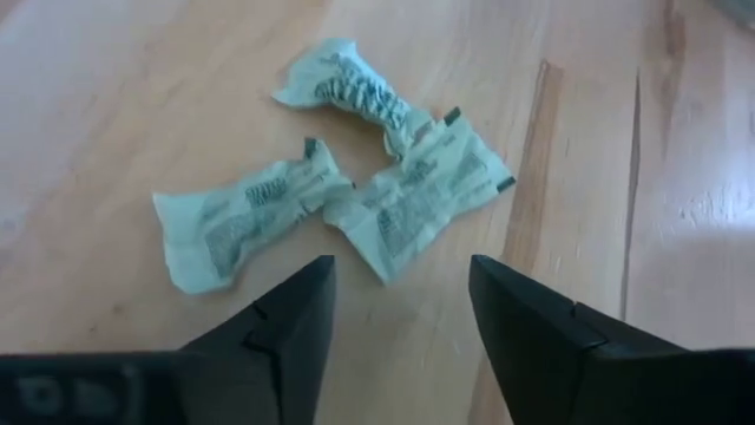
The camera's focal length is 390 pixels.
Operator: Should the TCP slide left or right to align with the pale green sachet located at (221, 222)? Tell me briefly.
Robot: Going by the photo, left.
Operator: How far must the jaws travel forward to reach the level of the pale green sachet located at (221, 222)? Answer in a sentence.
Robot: It's 6 mm.
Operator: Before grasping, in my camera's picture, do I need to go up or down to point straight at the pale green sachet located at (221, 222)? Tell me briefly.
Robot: Should be up.
